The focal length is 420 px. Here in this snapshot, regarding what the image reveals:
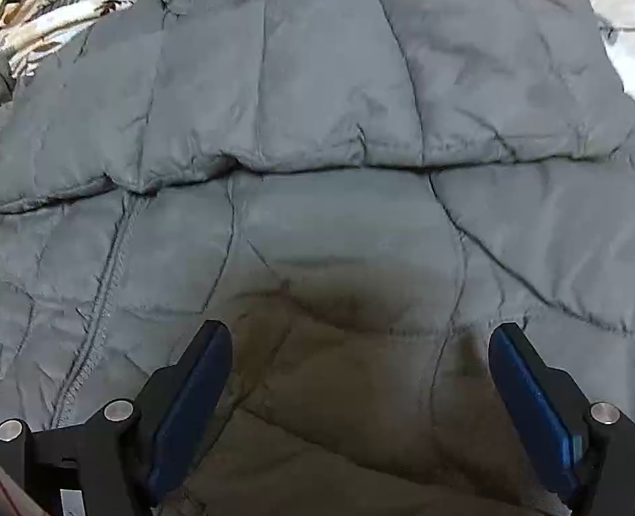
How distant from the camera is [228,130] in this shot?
185mm

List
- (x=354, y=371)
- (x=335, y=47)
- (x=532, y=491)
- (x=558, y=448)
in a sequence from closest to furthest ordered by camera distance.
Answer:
(x=558, y=448), (x=532, y=491), (x=354, y=371), (x=335, y=47)

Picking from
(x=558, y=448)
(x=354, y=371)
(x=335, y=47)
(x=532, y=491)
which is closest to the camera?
(x=558, y=448)

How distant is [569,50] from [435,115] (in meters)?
0.087

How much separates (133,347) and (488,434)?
0.465 feet

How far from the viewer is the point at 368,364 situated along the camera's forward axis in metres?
0.141

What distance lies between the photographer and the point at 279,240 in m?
0.174

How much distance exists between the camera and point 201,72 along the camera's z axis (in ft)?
0.656

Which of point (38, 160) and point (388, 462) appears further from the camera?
point (38, 160)

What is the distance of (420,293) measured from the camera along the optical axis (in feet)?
0.489

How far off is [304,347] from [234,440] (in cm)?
4.3

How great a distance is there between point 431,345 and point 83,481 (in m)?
0.115

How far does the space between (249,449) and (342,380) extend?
0.136 feet

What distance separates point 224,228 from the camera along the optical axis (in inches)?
7.36

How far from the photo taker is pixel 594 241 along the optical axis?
13.5 cm

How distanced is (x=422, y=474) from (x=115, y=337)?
5.40 inches

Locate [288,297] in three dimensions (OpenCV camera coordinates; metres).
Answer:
(-0.011, 0.015, 0.161)

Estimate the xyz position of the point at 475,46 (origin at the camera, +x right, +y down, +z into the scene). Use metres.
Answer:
(0.076, -0.103, 0.174)

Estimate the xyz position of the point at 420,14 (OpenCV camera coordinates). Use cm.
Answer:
(5.3, -13.0, 19.0)

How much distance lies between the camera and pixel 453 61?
0.174 m

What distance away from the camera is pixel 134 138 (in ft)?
0.665

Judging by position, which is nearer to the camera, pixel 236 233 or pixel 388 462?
pixel 388 462
